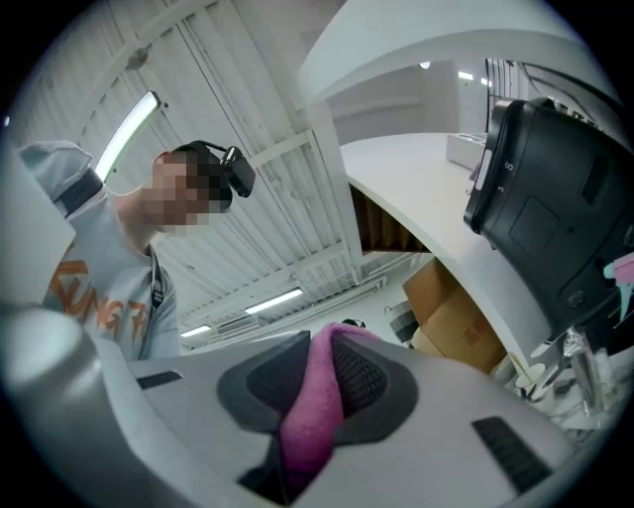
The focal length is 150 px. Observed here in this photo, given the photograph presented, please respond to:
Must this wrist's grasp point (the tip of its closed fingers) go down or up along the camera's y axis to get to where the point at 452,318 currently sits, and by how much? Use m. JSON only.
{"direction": "down", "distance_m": 0.272}

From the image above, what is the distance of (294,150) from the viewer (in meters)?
1.484

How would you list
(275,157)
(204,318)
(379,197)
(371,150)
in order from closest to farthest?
(379,197) → (275,157) → (371,150) → (204,318)

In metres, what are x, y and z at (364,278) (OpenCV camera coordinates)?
(0.999, 0.430, 3.232)

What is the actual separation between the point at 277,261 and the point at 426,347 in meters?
2.385

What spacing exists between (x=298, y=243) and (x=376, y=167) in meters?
1.601

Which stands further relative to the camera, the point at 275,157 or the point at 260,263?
the point at 260,263

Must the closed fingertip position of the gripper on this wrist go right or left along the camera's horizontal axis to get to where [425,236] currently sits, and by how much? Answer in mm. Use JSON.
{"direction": "right", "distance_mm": 627}

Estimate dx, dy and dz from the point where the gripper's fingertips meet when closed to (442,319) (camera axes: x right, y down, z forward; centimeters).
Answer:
(67.5, 27.8, 53.5)

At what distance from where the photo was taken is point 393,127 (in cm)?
230.9

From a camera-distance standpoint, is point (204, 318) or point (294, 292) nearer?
point (294, 292)

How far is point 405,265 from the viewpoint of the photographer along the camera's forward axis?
11.686 feet

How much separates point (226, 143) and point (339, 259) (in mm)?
2571

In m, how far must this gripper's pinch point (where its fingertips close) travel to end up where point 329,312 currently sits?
3.790

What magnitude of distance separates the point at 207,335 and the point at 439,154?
620.2 centimetres

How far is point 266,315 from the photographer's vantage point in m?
3.695

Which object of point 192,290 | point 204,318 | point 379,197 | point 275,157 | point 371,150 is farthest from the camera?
point 204,318

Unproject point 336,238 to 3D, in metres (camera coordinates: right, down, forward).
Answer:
(0.301, -0.358, 2.595)

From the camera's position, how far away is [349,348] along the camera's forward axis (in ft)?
0.276

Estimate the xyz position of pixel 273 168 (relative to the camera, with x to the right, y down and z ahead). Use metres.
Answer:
(-0.532, -1.067, 1.557)

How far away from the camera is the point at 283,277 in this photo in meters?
2.633

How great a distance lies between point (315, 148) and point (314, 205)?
81.8cm

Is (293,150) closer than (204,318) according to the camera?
Yes

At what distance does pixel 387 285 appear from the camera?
356.0cm

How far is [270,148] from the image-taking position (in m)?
1.267

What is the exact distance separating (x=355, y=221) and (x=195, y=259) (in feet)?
8.540

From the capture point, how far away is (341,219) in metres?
2.014
